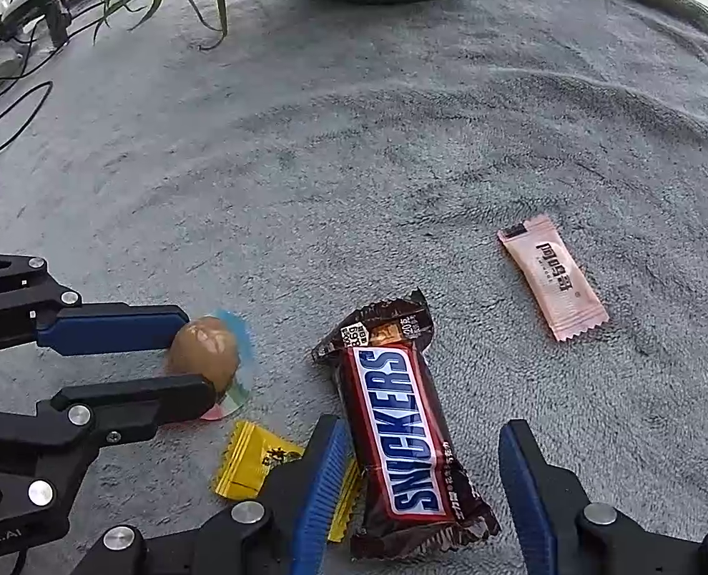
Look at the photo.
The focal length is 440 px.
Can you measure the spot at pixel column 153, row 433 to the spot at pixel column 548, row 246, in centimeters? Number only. 15
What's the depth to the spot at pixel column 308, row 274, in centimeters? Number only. 17
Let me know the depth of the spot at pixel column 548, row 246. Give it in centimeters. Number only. 15
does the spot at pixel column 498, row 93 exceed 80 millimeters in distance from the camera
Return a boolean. True
